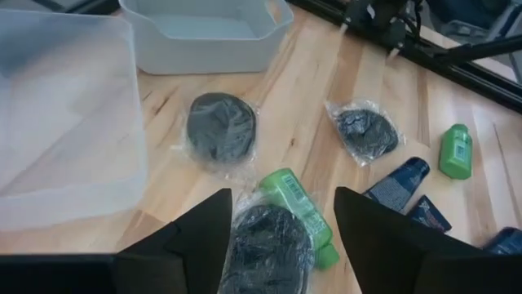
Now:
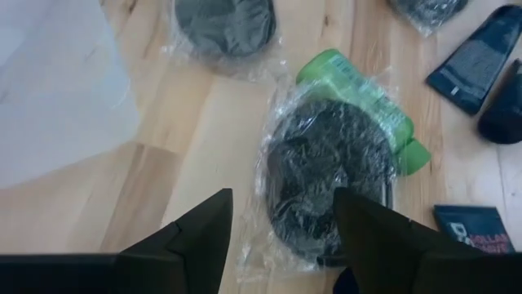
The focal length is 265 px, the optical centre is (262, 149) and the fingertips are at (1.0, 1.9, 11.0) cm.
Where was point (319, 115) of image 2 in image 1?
[263, 216]
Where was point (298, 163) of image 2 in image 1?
[242, 247]
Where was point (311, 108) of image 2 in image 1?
[259, 210]
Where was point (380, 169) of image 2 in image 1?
[299, 261]
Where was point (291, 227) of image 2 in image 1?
[230, 292]
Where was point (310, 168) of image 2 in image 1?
[248, 252]
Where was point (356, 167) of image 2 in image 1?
[283, 256]
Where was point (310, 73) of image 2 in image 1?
[268, 182]
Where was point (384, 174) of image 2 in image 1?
[302, 265]
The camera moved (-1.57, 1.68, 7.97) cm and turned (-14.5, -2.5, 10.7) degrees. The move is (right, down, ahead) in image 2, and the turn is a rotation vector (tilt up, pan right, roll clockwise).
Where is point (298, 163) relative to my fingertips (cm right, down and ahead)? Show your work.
Match in image 1: (242, 247)
Lens distortion: small
Corrected for the turn = (242, 247) rotated by (14.5, 2.5, -10.7) degrees = (266, 177)
Disparity in x = 266 − 298 = -32 px
Pixels from centre = 266 − 262 = 4 px
Depth = (focal length × move right − pixels from centre × move ahead) ÷ disparity = (265 × (-1.57) − 4 × 7.97) ÷ (-32) = (-416.05 − 31.88) ÷ (-32) = -447.93 ÷ (-32) = 14.0 cm
Right of the camera = (x − centre x) × depth ÷ focal length = (298 − 262) × 14.0 ÷ 265 = 1.9 cm
Down from the camera = (y − centre y) × depth ÷ focal length = (163 − 149) × 14.0 ÷ 265 = 0.7 cm
Offset = (right, down, depth) − fingertips = (1.9, 0.7, 14.0) − (1.0, 1.9, 11.0) = (0.9, -1.2, 3.0) cm
If I closed now, would that point be between the fingertips? no
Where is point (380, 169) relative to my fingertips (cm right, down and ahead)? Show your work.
Match in image 1: (299, 261)
Lens distortion: small
Corrected for the turn = (299, 261) rotated by (14.5, 2.5, -10.7) degrees = (321, 180)
Disparity in x = 321 − 380 = -59 px
Pixels from centre = 321 − 262 = 59 px
Depth = (focal length × move right − pixels from centre × move ahead) ÷ disparity = (265 × (-1.57) − 59 × 7.97) ÷ (-59) = (-416.05 − 470.23) ÷ (-59) = -886.28 ÷ (-59) = 15.0 cm
Right of the camera = (x − centre x) × depth ÷ focal length = (380 − 262) × 15.0 ÷ 265 = 6.7 cm
Down from the camera = (y − centre y) × depth ÷ focal length = (169 − 149) × 15.0 ÷ 265 = 1.1 cm
Offset = (right, down, depth) − fingertips = (6.7, 1.1, 15.0) − (1.0, 1.9, 11.0) = (5.7, -0.8, 4.0) cm
If I closed now, would that point be between the fingertips? no
